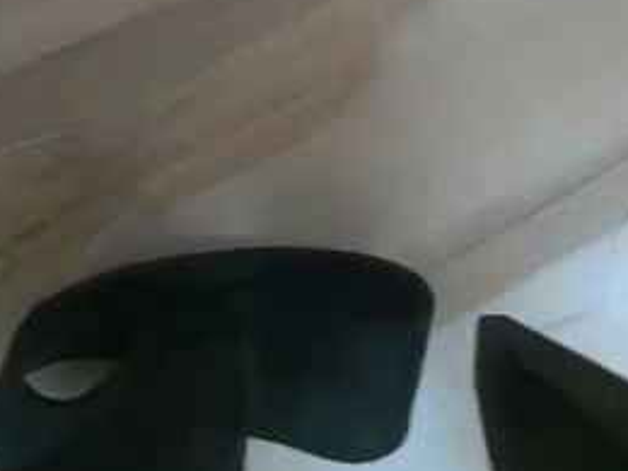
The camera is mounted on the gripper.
Question: closer to camera: the surface at <501, 315> or the small black clip located at <223, 351>?
Answer: The small black clip located at <223, 351>.

Question: Depth comparison between the surface at <571, 208> and the surface at <71, 233>: which is farther?
Answer: The surface at <571, 208>.

Question: Calculate the distance from the small black clip located at <223, 351> to the surface at <148, 252>. Roughly is fine.
Answer: 0.02 m.

Question: camera to the surface at <148, 252> distance pls
Roughly is fine.
Answer: 0.10 m.

Question: Along the viewing direction, how far away is the surface at <322, 385>? Roughly is fine.
Answer: 0.11 m.

Question: Give me the range from the camera to the surface at <305, 399>. Roughly is fine.
Answer: 0.11 m.

